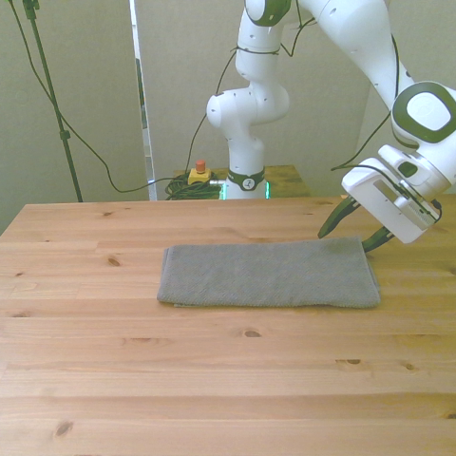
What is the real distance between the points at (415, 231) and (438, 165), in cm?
14.3
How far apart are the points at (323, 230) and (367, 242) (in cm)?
9.6
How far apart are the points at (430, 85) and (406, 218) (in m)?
0.233
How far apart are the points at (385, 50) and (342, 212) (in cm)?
33.2
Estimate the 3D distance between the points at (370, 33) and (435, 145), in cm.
24.3
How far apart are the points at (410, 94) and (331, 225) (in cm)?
25.7
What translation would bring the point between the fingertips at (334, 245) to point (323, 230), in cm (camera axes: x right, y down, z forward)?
-3.2, -3.1, -2.5
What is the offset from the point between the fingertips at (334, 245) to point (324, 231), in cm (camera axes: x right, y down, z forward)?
-3.1, -2.9, -2.9
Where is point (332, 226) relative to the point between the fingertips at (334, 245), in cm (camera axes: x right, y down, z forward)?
-2.0, -3.8, -3.8
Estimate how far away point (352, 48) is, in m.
0.714
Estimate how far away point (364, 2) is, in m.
0.655
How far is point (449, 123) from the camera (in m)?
0.598
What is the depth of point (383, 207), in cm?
67.8
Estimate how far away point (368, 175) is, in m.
0.639
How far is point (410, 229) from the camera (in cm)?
70.4
